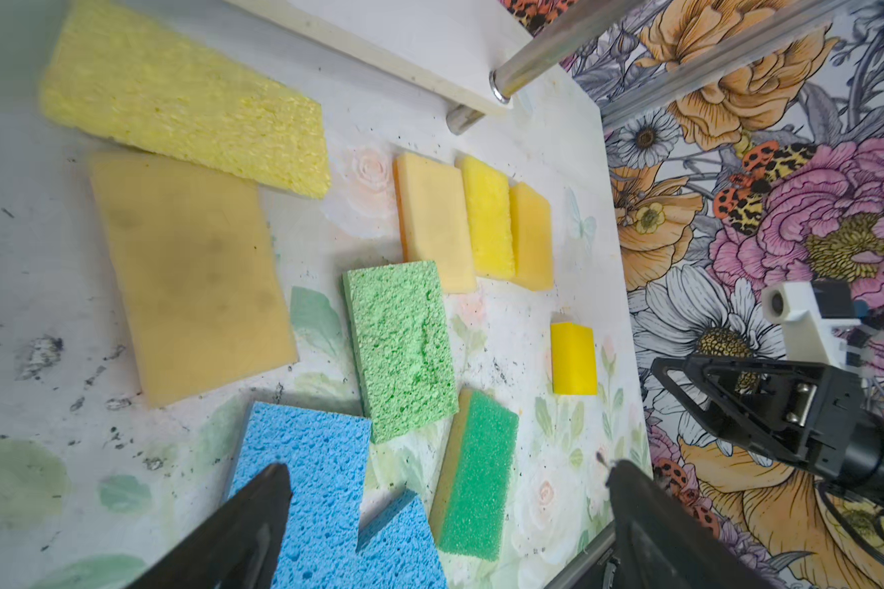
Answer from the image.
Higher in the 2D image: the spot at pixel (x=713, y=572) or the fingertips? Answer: the fingertips
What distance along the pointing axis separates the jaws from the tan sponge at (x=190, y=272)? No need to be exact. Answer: 10 cm
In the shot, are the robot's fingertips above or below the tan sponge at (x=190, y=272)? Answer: below
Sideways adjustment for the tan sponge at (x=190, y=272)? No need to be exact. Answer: left by 13 cm
